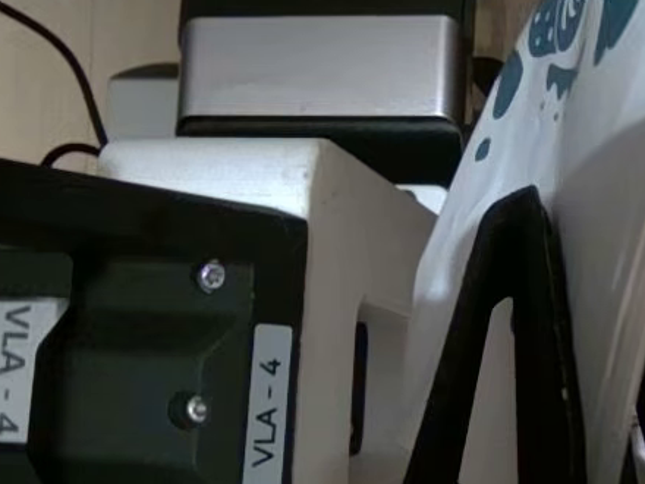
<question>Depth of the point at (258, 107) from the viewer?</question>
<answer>19.0 inches</answer>
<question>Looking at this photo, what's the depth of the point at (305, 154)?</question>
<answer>9.4 inches</answer>
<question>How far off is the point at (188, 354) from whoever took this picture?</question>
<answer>8.5 inches</answer>
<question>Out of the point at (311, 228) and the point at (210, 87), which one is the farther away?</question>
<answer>The point at (210, 87)</answer>
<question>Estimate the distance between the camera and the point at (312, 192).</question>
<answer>9.2 inches</answer>
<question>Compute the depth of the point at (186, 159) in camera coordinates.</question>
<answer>9.7 inches</answer>
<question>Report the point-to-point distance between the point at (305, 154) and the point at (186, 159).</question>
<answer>1.2 inches</answer>
